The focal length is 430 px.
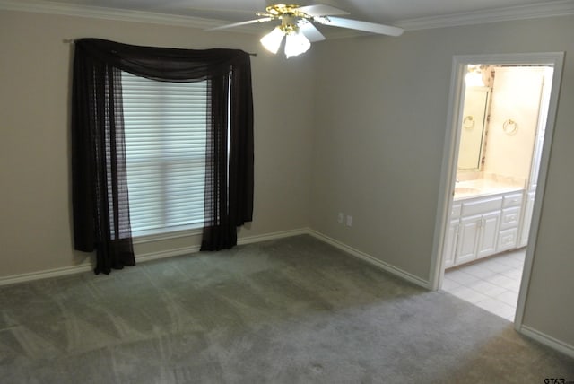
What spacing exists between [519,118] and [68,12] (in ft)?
15.3

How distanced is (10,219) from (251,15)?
265cm

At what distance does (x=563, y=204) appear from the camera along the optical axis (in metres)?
2.85

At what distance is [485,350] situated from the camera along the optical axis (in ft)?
9.68

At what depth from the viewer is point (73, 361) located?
271 cm

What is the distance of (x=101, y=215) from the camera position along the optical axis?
386 centimetres

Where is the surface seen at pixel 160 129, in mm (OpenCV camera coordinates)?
(-1222, -600, 4125)

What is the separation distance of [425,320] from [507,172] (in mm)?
2526

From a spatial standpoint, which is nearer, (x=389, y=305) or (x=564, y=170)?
(x=564, y=170)

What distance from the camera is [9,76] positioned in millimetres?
3391

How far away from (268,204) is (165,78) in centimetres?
181

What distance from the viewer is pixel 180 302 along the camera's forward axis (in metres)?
3.49

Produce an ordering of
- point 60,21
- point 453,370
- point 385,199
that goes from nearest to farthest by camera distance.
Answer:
point 453,370
point 60,21
point 385,199

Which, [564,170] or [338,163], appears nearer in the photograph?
[564,170]

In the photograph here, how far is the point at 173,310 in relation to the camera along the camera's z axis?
3355mm

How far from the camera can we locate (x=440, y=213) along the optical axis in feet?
12.1

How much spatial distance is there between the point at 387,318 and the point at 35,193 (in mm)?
3109

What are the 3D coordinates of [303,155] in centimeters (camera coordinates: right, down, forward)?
(20, -43, 507)

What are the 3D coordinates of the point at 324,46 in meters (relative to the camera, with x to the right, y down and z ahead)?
(0.41, -1.60, 4.71)

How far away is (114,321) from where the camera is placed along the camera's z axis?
3176 millimetres

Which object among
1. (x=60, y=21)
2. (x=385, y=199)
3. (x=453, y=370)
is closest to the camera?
(x=453, y=370)

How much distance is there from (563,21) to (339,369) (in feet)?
8.67

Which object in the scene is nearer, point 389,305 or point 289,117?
point 389,305
